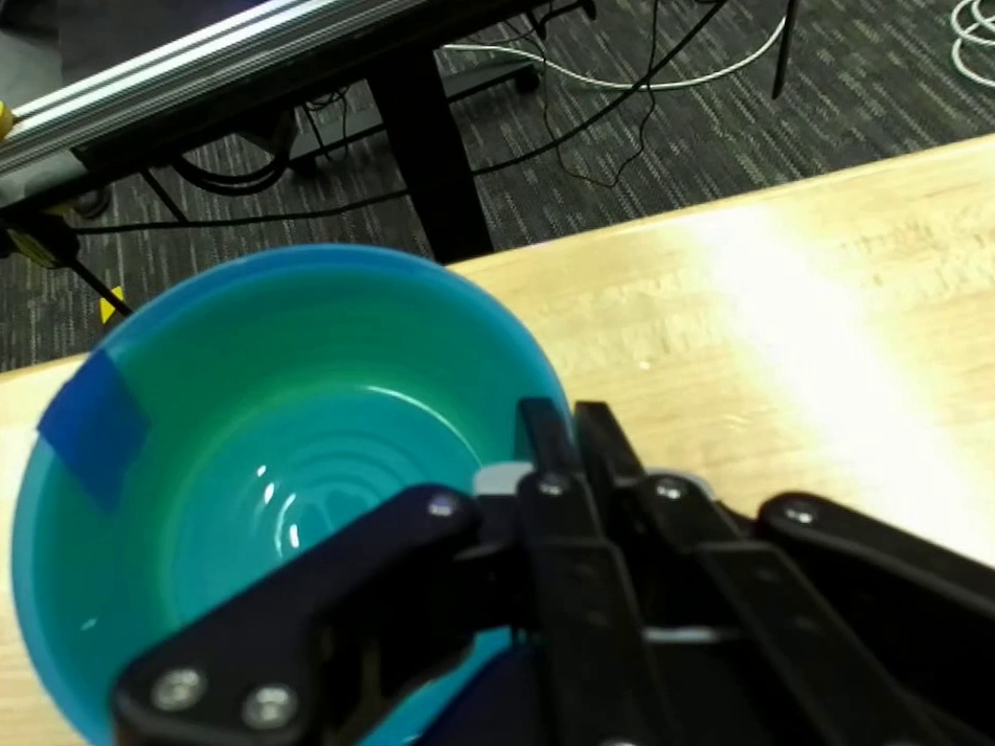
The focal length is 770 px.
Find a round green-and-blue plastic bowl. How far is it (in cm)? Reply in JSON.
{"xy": [263, 411], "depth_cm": 20.9}
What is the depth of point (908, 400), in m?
0.20
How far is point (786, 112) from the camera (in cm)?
141.9
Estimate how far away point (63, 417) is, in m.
0.18
